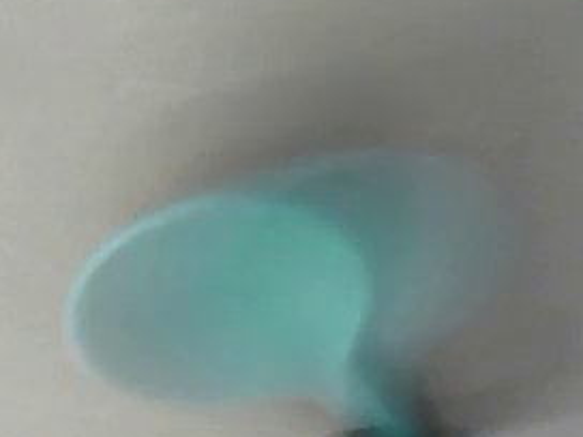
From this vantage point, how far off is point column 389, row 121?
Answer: 121 millimeters
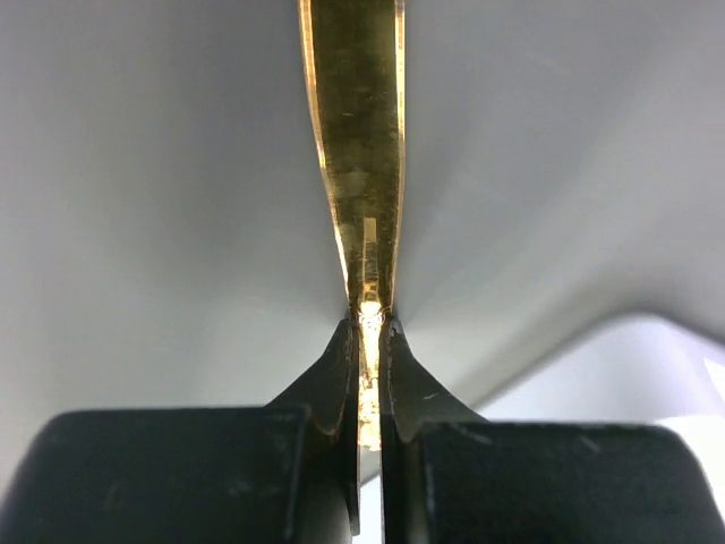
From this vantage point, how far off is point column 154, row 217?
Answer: 117 millimeters
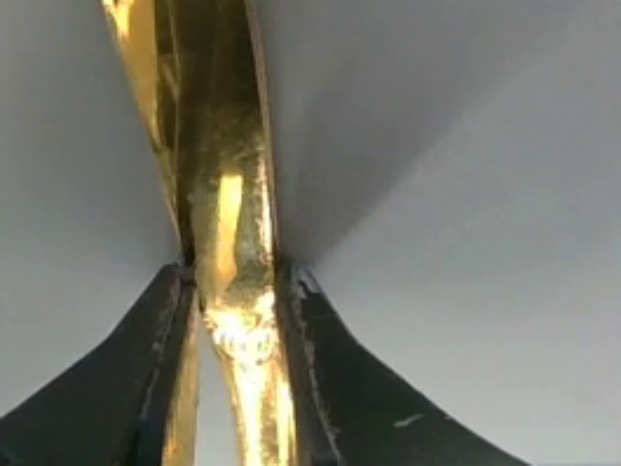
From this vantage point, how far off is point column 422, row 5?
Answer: 120 millimeters
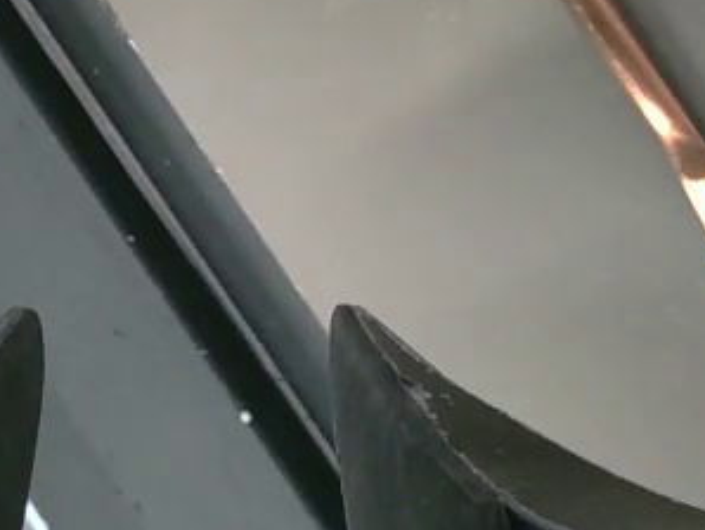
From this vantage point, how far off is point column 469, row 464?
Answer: 89 millimeters
